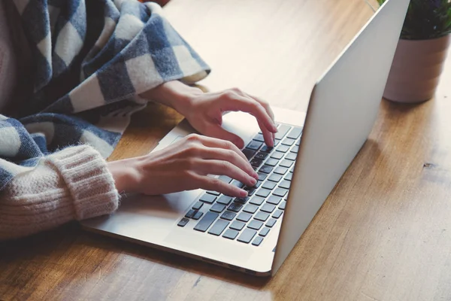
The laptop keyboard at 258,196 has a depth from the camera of 1.34 m.
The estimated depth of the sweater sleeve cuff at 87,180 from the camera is 1.32 m.
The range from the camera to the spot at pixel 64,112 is 1.52 m.
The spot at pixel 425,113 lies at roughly 1.53 m from the camera.
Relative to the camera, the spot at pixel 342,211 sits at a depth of 1.33 m.
